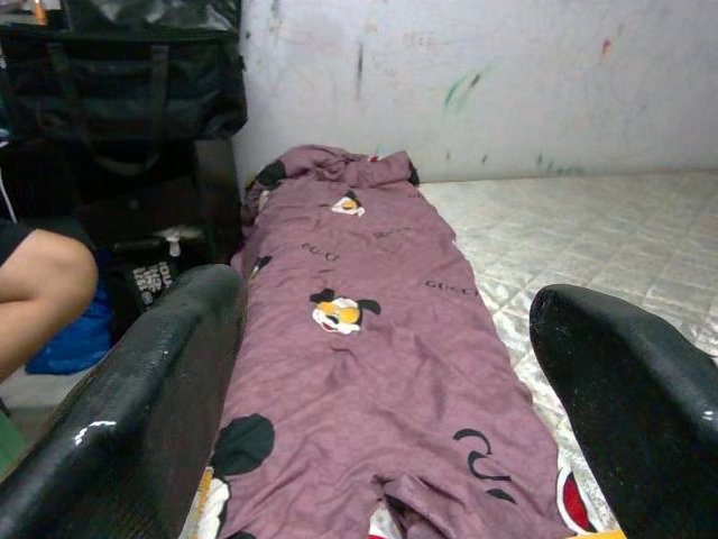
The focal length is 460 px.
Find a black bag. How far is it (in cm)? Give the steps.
Pixel: (153, 89)
Opposite edges: (121, 141), (123, 33)
Apparent span = sqrt((123 - 121)^2 + (141 - 33)^2) = 108 px
Real span: about 20.3 cm
Distance = focal length * real span / apparent span = 460 * 20.3 / 108 = 86.5 cm
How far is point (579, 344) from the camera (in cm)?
8.3
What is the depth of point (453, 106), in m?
1.36
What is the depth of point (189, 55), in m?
0.90
